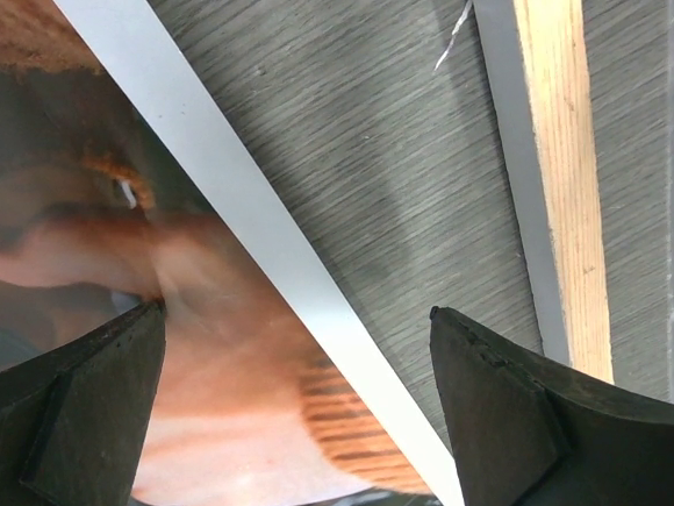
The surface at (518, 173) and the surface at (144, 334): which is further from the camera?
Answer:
surface at (518, 173)
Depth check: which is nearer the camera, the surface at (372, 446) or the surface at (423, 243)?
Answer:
surface at (423, 243)
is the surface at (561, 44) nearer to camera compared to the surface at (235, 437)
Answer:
Yes
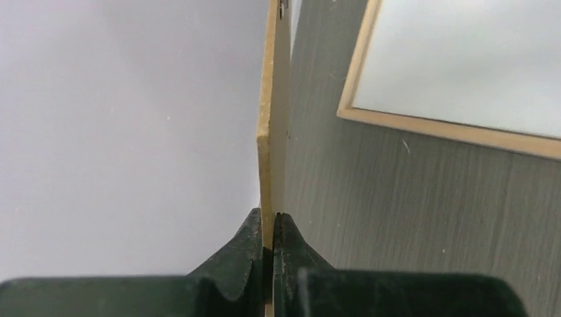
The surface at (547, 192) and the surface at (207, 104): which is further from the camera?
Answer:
surface at (207, 104)
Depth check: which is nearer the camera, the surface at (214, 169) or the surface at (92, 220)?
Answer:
surface at (92, 220)
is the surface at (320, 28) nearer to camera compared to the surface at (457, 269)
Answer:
No
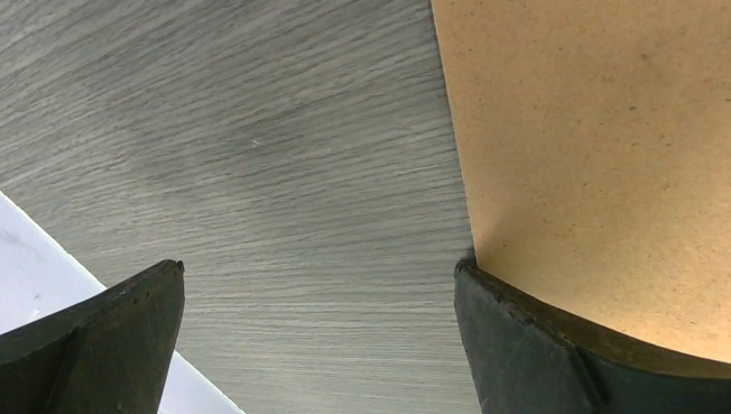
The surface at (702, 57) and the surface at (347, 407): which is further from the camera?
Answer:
surface at (347, 407)
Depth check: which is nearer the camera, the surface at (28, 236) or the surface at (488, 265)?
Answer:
surface at (488, 265)
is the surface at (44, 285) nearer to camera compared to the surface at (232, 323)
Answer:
No
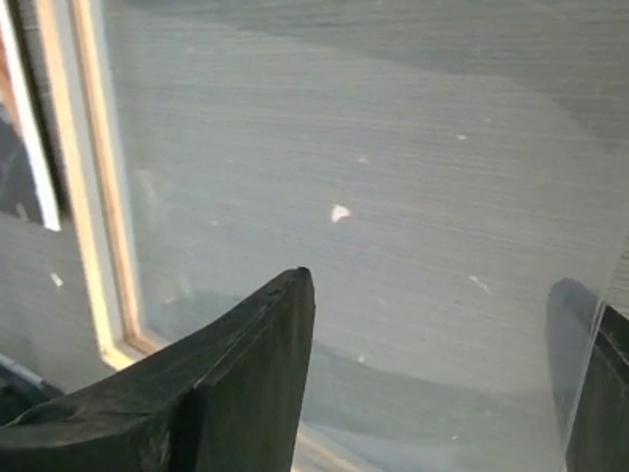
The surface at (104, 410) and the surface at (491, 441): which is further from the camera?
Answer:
surface at (491, 441)
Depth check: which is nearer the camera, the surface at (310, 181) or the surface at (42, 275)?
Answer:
surface at (310, 181)
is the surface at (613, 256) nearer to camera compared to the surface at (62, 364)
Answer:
Yes
